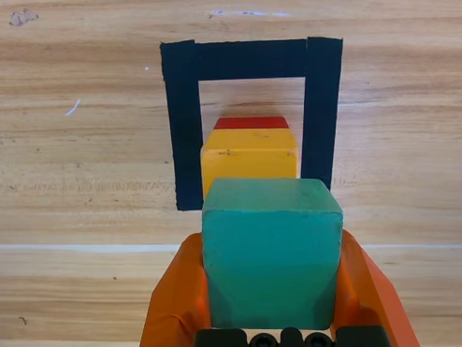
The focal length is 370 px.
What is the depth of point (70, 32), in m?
0.207
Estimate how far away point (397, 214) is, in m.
0.246
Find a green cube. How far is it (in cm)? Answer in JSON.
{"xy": [272, 231], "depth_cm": 11.0}
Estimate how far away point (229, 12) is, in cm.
20.0
